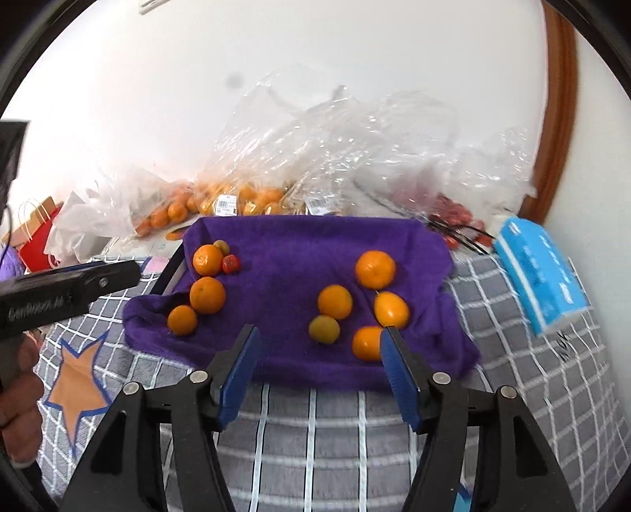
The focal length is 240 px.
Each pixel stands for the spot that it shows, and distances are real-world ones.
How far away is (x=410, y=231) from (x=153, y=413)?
31.2cm

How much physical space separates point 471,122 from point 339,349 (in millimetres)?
448

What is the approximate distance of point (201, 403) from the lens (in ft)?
0.206

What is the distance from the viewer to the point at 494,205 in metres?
0.350

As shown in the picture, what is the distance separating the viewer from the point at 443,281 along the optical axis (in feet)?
0.755

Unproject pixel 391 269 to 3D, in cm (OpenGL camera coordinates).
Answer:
(7.5, -0.2, -24.5)

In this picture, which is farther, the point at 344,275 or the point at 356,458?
the point at 344,275

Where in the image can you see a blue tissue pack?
(540, 272)

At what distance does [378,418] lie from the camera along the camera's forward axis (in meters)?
0.171

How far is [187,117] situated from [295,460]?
53.9 centimetres

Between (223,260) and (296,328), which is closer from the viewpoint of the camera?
(296,328)

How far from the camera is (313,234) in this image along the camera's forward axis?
323mm

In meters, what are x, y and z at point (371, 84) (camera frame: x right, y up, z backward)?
(0.085, 0.302, -0.311)

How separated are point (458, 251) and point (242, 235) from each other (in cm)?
30.5

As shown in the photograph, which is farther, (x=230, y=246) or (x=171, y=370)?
(x=230, y=246)

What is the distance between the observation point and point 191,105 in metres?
0.333

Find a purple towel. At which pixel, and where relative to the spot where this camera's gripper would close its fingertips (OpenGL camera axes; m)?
(300, 244), offset (-0.027, 0.067, -0.194)

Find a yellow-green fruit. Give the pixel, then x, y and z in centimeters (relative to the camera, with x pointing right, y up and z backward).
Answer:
(324,330), at (0.5, -5.6, -21.5)

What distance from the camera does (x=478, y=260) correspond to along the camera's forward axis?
278 mm

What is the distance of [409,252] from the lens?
292 millimetres
